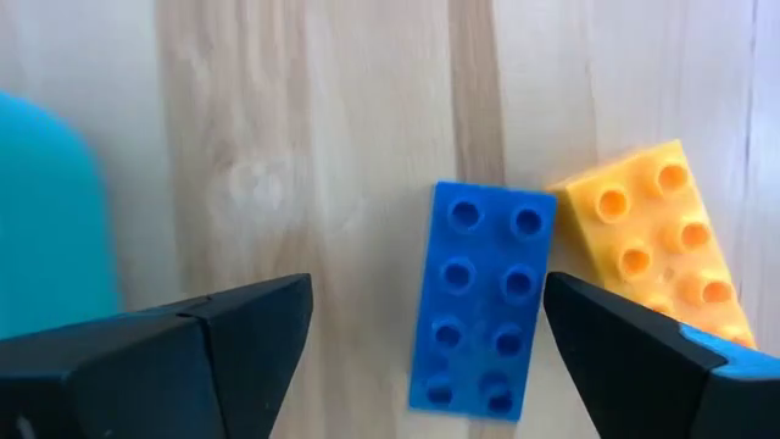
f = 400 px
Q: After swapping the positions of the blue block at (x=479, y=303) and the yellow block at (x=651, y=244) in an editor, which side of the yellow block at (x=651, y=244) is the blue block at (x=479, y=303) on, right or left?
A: Right
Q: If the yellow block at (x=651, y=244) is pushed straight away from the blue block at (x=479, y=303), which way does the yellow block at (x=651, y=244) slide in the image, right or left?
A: Right
